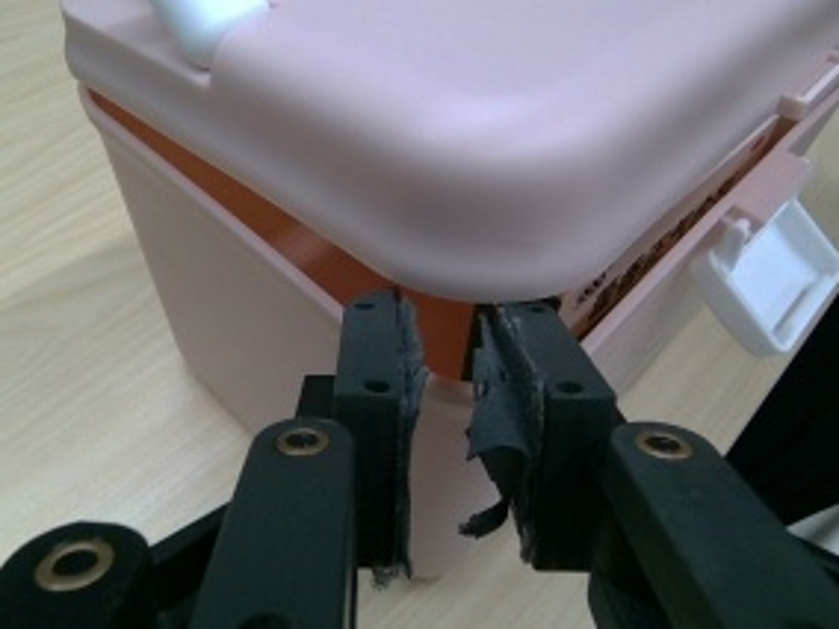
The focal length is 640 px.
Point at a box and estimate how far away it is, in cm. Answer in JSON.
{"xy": [471, 131], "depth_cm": 8.7}
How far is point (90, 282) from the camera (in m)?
0.293
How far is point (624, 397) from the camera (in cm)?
26.7
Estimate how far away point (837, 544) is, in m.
0.258
